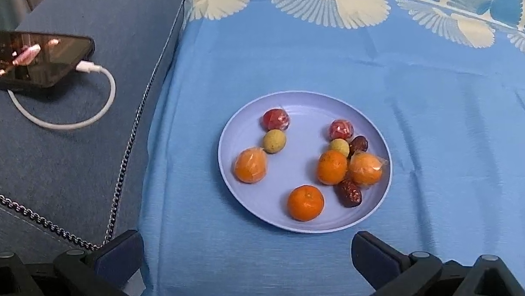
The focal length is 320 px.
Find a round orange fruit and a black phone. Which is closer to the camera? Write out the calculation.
Round orange fruit: at (250, 164), depth ≈ 34.1 cm
Black phone: at (16, 61), depth ≈ 23.2 cm
Compare the depths: 23.2 < 34.1
Answer: black phone
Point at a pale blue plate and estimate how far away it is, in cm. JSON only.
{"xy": [313, 112], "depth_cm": 41.6}
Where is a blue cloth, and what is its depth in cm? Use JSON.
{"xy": [477, 127], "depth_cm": 41.1}
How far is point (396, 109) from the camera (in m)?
0.436
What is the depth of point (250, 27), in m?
0.562
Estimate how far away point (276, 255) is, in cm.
30.9
